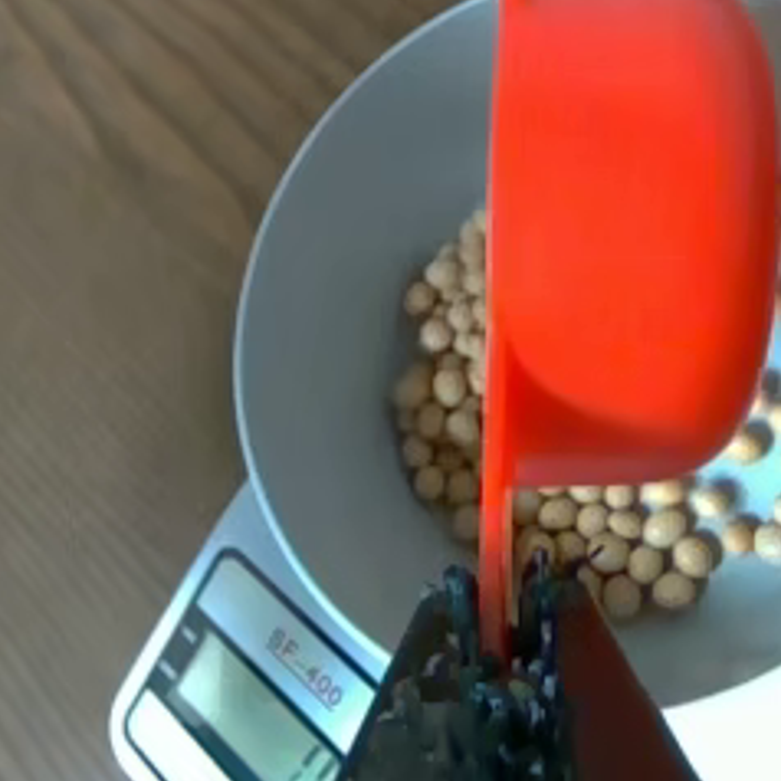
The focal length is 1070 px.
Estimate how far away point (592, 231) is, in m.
0.095
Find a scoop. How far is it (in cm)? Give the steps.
Location: (634, 100)
Endpoints: (489, 304), (771, 312)
Apparent size = sqrt((771 - 489)^2 + (312 - 304)^2) = 282 px
True size ≈ 2.6 cm
Depth = focal length * true size / apparent size = 1070 * 2.6 / 282 = 9.9 cm
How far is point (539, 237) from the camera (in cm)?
9.4
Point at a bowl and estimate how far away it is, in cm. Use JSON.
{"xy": [379, 191], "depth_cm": 19.9}
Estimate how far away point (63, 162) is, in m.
0.327
